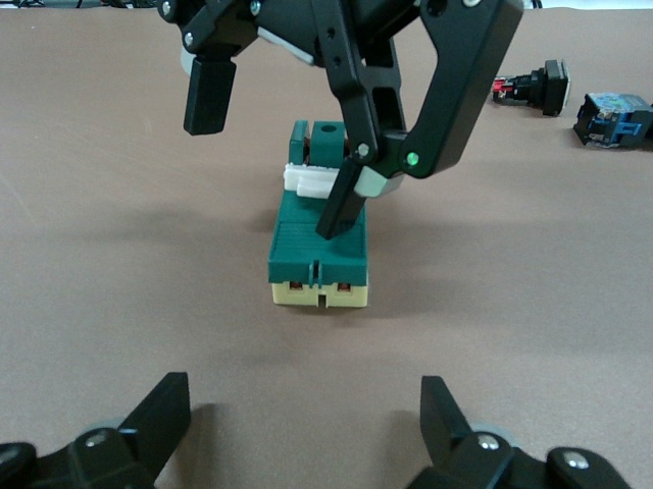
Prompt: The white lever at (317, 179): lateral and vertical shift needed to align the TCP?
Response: 0.5 centimetres right / 9.2 centimetres up

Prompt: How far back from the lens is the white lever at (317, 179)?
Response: 18.2 centimetres

